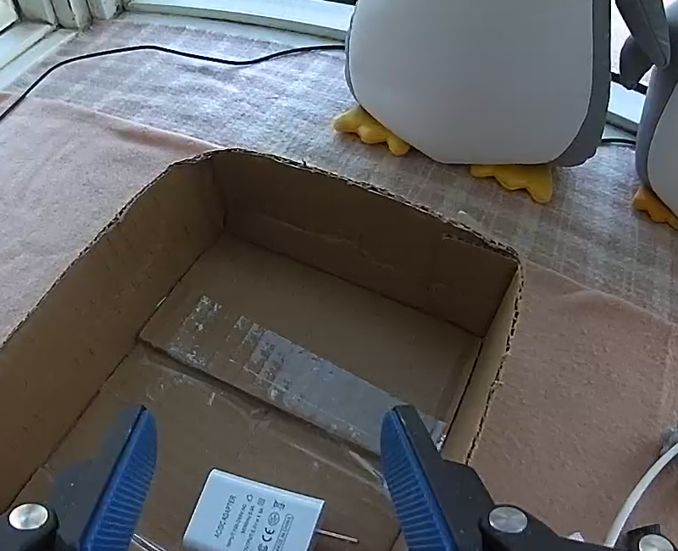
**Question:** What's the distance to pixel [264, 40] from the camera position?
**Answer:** 0.436 meters

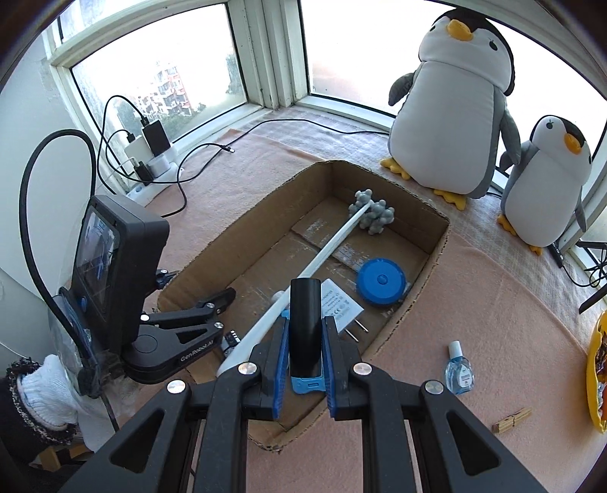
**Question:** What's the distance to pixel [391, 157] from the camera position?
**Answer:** 0.343 meters

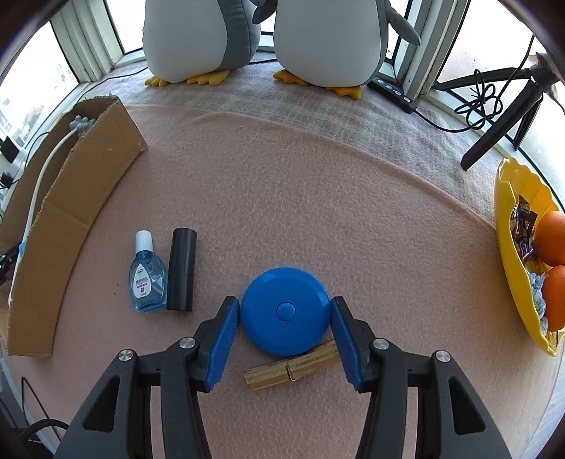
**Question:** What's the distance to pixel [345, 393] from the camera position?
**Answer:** 0.109 meters

